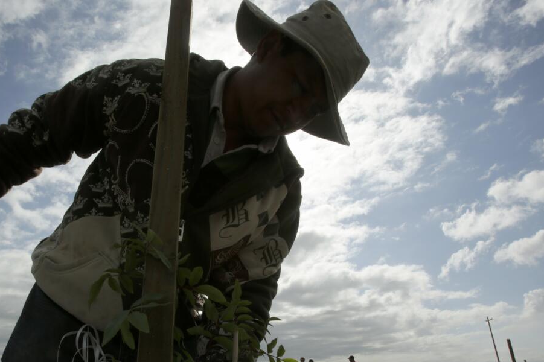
Operator: Range to the jacket sleeve located at (35, 140)?
Options: 189.5 cm | 105.3 cm | 341.0 cm | 613.8 cm
Robot: 105.3 cm
Operator: Looking at this photo, what's the depth of the dark patterned jacket located at (121, 187)?
Options: 94.3 cm | 189.3 cm
Robot: 94.3 cm
Operator: camera to the man's collar located at (219, 106) distance pls
Options: 103.6 cm | 183.8 cm
Robot: 103.6 cm
